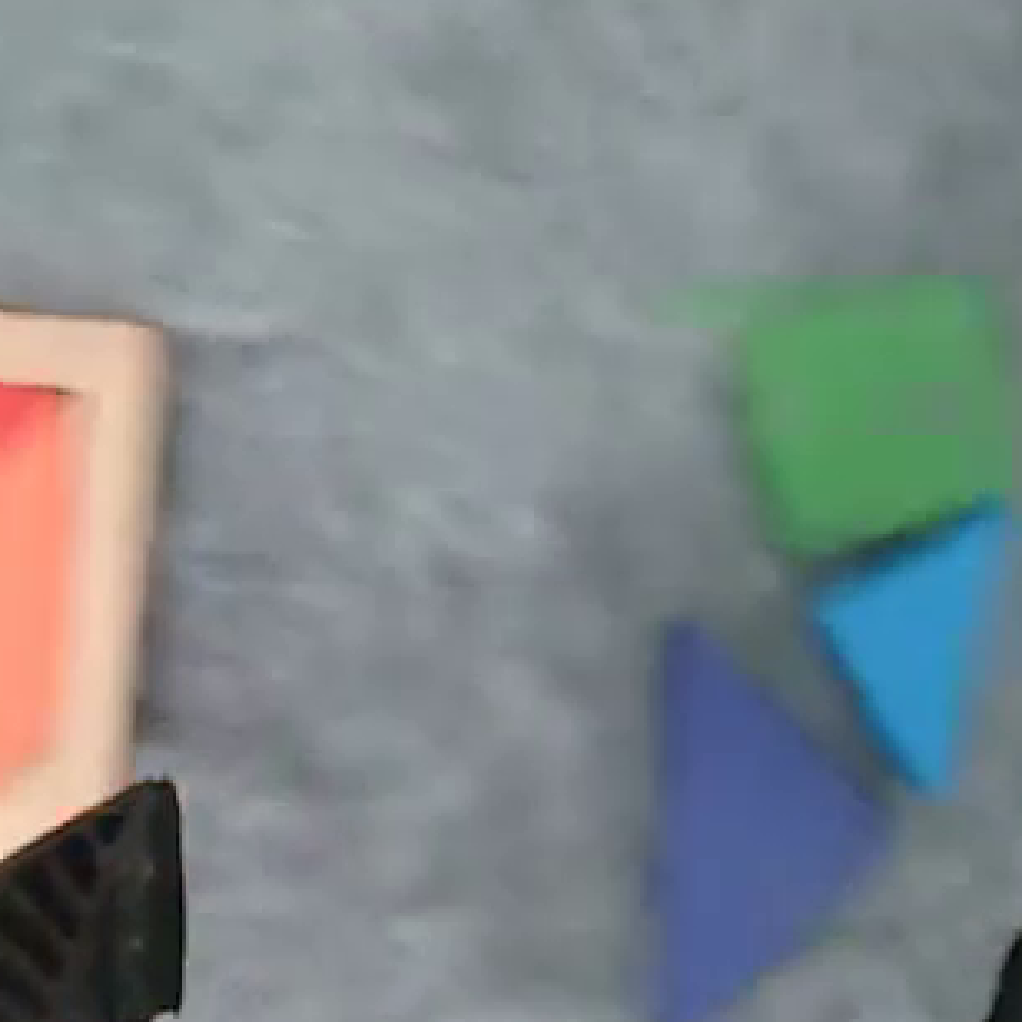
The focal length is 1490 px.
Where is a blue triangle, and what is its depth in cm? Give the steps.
Pixel: (774, 834)
Opposite edges: (659, 833), (885, 842)
Size in the image = sqrt((885 - 659)^2 + (842 - 833)^2) = 226 px
Physical size: about 3.3 cm
Distance from the camera = focal length * physical size / size in the image = 1490 * 3.3 / 226 = 21.8 cm
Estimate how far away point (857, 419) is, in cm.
21.8
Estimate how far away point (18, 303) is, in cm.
21.3
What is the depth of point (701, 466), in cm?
22.4
